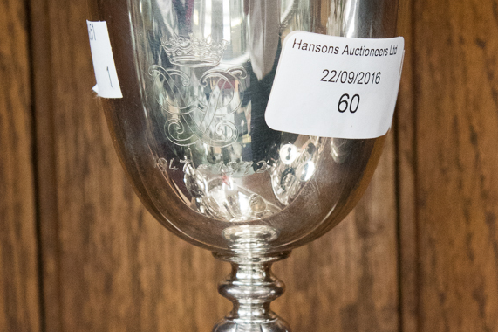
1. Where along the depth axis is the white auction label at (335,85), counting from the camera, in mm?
It's about 361 millimetres away.
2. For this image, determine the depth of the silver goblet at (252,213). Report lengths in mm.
About 374 millimetres from the camera.
